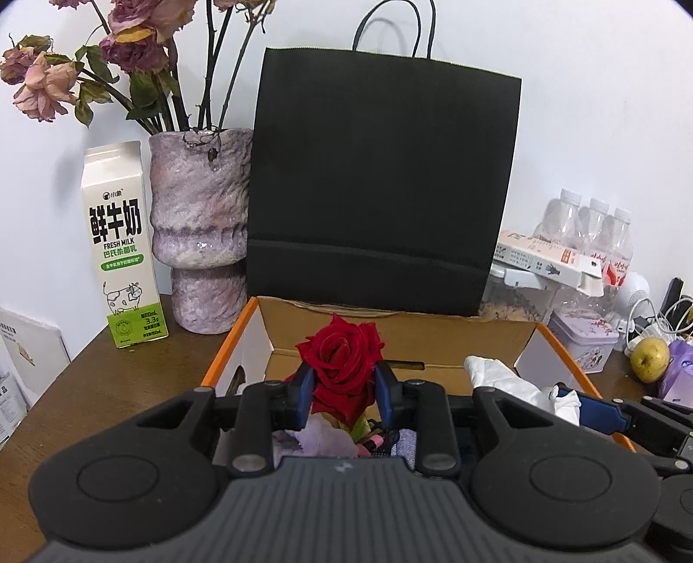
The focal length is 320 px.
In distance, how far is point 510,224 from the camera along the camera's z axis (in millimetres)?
405

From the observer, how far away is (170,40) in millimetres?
175

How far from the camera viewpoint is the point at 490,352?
13.50 inches

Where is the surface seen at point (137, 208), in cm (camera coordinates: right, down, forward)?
(-21.4, -8.3, 27.4)

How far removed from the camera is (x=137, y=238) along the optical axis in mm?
287

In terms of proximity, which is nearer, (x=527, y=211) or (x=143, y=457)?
(x=143, y=457)

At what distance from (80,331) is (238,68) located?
618mm

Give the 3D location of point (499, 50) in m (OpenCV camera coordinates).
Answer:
(0.202, -0.311, 0.299)

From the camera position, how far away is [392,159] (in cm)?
27.5

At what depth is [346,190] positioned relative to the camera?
29.1 centimetres

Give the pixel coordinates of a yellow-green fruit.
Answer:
(649, 358)

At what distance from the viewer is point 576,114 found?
322mm

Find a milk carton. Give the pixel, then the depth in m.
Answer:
[124, 247], 0.280 m

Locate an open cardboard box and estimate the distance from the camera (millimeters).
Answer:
(403, 334), 334 millimeters

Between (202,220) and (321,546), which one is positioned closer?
(321,546)

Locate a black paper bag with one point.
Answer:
(381, 182)

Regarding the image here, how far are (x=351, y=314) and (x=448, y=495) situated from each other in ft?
0.91

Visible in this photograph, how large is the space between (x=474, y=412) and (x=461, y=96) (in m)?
0.27

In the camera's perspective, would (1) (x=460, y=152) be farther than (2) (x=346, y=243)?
No

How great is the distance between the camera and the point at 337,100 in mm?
257

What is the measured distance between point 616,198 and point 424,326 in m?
0.40
